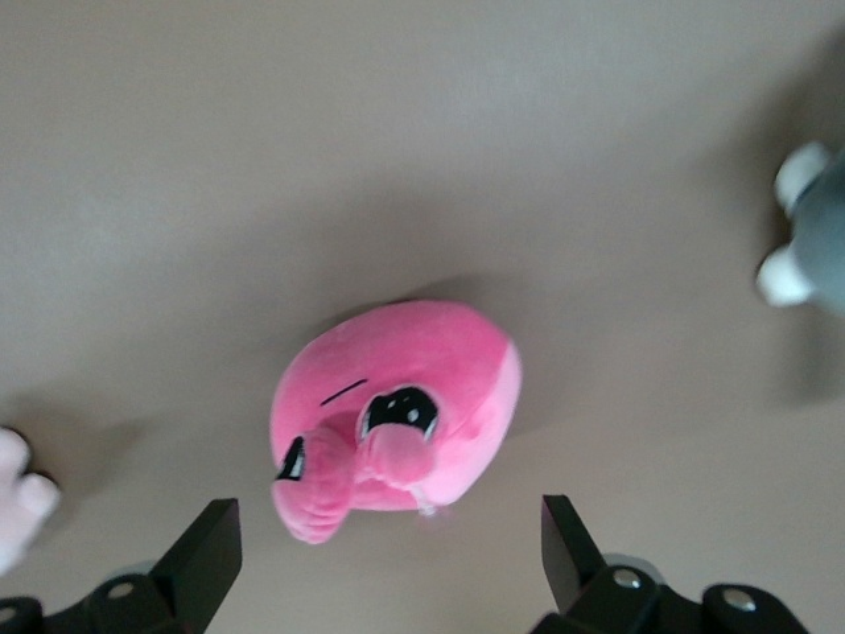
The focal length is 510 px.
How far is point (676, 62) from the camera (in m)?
0.355
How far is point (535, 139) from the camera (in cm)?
37.7
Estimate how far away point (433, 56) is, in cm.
36.3
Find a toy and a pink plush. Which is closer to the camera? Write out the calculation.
Toy: at (806, 271), depth ≈ 36.0 cm
Pink plush: at (394, 406), depth ≈ 27.3 cm
Comparison: 27.3 < 36.0
Closer to the camera: pink plush
